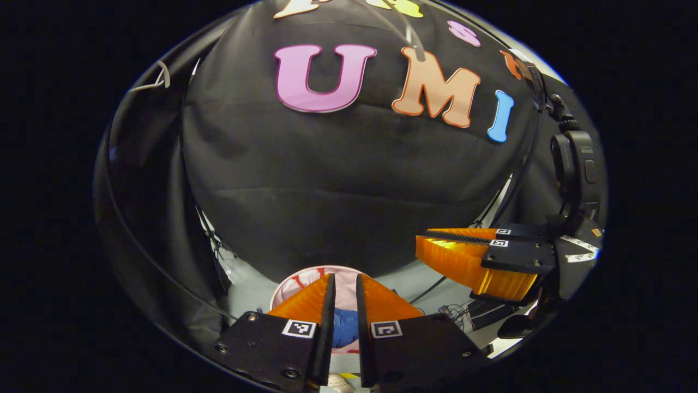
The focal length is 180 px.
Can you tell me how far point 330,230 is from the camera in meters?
0.659

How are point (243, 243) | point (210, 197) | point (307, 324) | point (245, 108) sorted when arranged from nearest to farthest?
point (307, 324)
point (245, 108)
point (210, 197)
point (243, 243)

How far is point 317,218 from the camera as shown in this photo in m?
0.620

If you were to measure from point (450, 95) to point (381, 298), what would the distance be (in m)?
0.630

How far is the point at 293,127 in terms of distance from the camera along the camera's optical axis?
18.05 inches

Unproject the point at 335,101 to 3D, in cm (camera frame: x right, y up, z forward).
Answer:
(-4.1, 31.9, 42.9)

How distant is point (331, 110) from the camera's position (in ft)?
1.455

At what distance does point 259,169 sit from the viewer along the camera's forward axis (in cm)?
49.6

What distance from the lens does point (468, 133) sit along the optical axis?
1.610 feet

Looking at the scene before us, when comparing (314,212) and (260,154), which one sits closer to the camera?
(260,154)

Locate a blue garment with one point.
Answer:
(344,326)

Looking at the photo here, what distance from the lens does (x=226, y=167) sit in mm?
464

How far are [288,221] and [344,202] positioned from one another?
0.217 m

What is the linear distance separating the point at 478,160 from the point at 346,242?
0.662 meters

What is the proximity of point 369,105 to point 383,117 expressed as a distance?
57 mm

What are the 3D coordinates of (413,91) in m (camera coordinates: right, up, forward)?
(0.190, 0.361, 0.398)

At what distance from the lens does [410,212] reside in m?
0.649

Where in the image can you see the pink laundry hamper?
(296,280)

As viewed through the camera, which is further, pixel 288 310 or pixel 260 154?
pixel 260 154
